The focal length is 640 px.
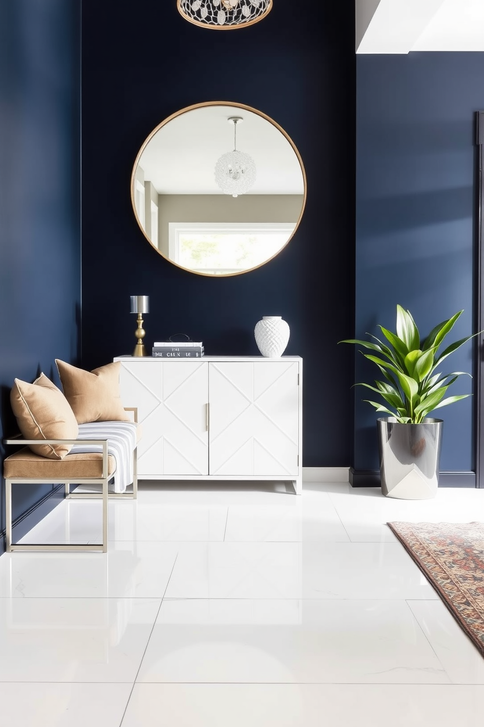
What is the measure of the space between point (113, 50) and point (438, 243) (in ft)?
8.12

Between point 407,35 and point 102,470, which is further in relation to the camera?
point 407,35

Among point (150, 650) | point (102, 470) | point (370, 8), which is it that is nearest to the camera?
point (150, 650)

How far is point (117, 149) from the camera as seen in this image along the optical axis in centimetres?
425

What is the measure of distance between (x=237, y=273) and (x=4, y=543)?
224 centimetres

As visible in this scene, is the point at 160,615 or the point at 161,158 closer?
the point at 160,615

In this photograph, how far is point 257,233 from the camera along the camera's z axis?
13.9 ft

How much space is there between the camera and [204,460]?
3.90 metres

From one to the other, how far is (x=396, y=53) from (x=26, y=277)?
2.69 m

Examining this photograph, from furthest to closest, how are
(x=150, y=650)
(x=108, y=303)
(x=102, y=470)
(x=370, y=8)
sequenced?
(x=108, y=303) > (x=370, y=8) > (x=102, y=470) > (x=150, y=650)

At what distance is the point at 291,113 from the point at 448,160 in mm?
1070

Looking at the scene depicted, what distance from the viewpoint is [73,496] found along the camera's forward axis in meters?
3.77

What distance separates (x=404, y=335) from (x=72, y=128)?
246 cm

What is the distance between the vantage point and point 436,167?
13.3ft

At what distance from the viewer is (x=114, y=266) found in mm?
4305

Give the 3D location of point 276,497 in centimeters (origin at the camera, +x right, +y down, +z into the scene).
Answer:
(21, 81, 384)

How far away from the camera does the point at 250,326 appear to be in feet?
14.2

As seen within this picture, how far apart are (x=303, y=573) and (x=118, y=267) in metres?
2.54

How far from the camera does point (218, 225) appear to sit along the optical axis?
4.23m

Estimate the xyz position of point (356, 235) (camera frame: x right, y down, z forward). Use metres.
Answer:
(0.73, -0.82, 4.07)

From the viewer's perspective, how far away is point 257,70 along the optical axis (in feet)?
13.8

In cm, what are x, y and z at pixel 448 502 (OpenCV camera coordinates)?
(120, 81, 371)

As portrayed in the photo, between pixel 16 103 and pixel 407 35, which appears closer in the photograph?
pixel 16 103
